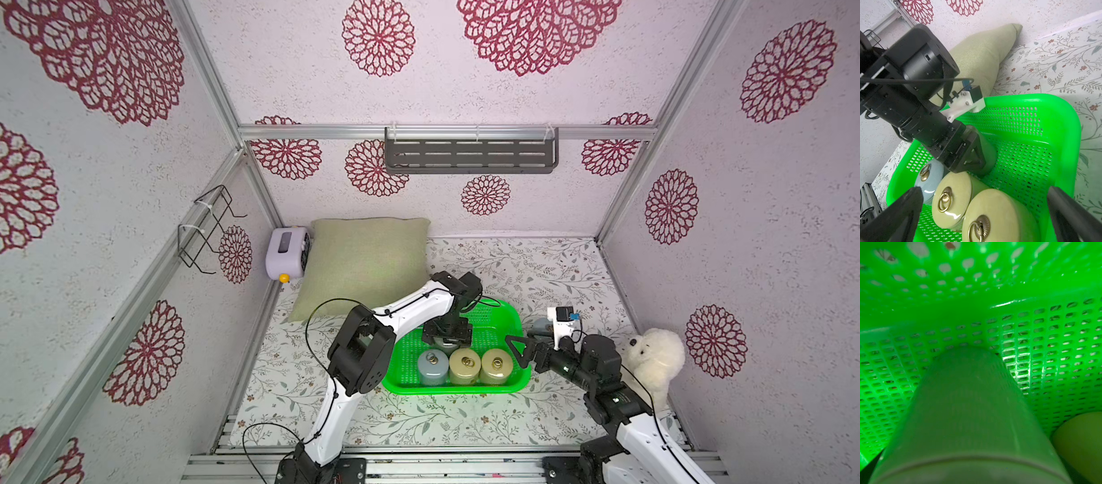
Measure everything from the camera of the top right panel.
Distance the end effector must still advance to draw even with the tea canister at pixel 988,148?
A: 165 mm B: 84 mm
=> A
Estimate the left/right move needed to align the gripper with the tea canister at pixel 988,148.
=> 5 mm right
